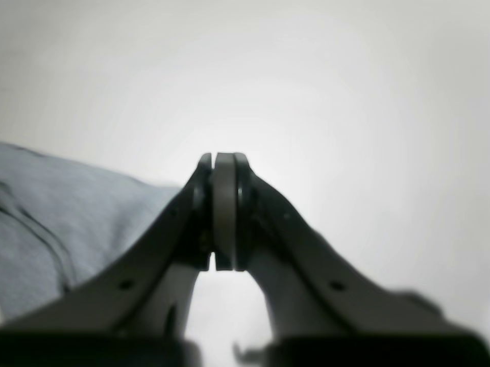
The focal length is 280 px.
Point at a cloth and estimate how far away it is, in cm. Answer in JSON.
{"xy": [34, 215], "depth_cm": 28.8}
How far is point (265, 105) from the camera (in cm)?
26.9
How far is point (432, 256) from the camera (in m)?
0.210
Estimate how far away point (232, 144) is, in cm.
26.7
